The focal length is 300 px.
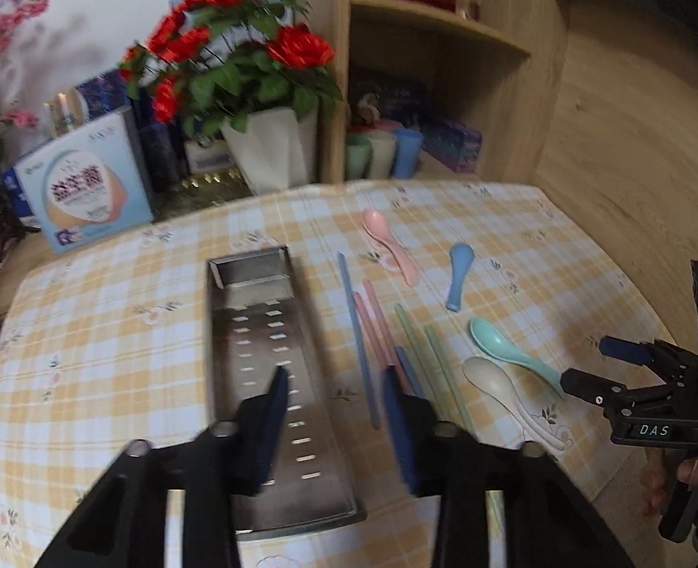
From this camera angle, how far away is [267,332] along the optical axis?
300 mm

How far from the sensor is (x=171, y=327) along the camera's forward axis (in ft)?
0.964

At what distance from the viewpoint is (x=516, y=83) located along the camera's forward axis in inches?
18.74

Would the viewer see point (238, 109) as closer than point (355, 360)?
No

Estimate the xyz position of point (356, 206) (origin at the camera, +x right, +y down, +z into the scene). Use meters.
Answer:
(0.013, -0.127, 0.481)

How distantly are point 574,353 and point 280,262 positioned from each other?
39.1 cm

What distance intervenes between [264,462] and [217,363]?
19.6 centimetres

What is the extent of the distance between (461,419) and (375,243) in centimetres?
26.0

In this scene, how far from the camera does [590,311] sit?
352 mm

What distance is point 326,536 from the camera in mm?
167

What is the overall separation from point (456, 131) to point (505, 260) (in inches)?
16.21

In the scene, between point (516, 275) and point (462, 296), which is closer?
point (462, 296)

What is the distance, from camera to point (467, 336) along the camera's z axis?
1.024ft

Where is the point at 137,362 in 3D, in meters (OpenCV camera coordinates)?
(-0.227, 0.083, 0.256)

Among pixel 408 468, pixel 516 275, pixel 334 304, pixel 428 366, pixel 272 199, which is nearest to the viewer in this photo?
pixel 408 468

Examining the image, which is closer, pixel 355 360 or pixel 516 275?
pixel 355 360

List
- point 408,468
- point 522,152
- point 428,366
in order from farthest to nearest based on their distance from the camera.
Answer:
point 522,152, point 428,366, point 408,468

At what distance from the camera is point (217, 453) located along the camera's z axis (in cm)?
6.4

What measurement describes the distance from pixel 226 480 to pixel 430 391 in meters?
0.238

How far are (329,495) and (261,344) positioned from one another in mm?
162

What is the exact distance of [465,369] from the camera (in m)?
0.281

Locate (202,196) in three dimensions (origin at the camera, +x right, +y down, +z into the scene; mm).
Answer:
(-305, -187, 555)

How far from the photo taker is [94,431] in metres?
0.191
